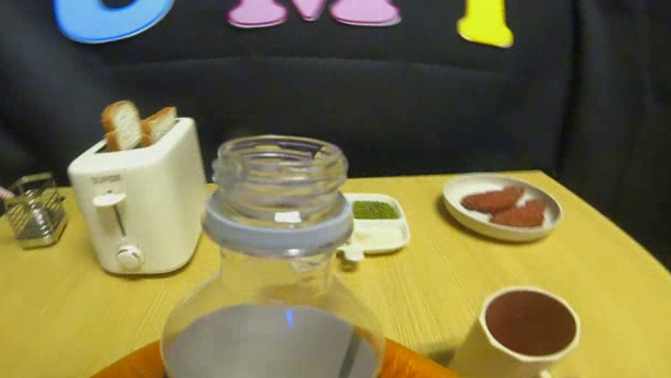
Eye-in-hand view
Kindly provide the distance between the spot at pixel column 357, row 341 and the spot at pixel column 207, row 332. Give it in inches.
approximately 1.5 inches
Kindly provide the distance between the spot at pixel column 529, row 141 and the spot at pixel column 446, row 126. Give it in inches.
approximately 11.8 inches
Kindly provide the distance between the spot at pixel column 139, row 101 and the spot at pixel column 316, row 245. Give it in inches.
approximately 27.0 inches
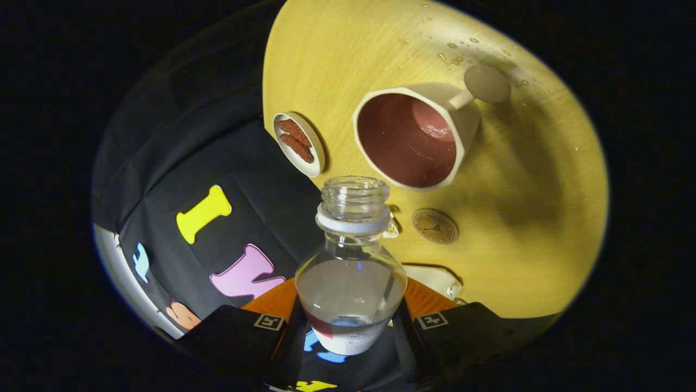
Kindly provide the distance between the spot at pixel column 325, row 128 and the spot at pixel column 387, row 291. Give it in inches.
approximately 12.9 inches
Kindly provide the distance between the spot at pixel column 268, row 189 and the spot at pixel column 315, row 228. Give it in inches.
approximately 10.3 inches
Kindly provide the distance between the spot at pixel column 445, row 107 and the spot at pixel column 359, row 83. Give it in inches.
approximately 6.8 inches
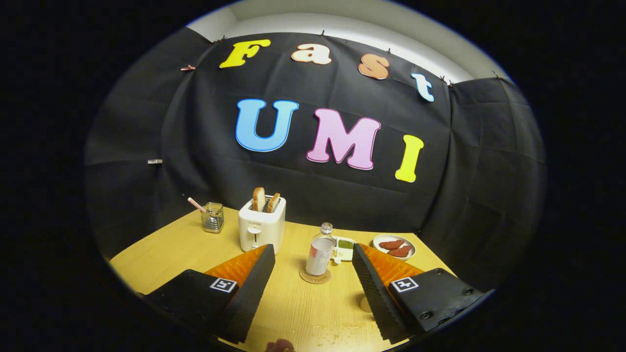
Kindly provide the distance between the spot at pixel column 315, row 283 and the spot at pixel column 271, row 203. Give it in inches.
approximately 11.9 inches
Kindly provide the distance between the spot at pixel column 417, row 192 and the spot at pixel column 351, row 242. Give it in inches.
approximately 24.2 inches
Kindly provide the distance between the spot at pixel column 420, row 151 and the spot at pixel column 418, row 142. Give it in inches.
approximately 2.6 inches
